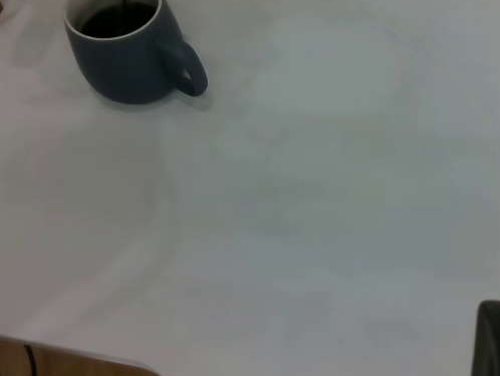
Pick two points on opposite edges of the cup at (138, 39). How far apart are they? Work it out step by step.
True span: about 9.8 cm
Edge pixels: (82, 72), (175, 19)
Span in the image = sqrt((175 - 82)^2 + (72 - 19)^2) = 107 px
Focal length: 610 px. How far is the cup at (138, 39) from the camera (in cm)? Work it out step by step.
Depth = focal length * true span / span in the image = 610 * 9.8 / 107 = 55.9 cm
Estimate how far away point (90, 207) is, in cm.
52.1
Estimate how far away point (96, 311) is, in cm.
47.6
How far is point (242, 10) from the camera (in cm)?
64.1
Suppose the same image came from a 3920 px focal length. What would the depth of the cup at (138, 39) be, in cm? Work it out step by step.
Depth = focal length * true span / span in the image = 3920 * 9.8 / 107 = 359.0 cm
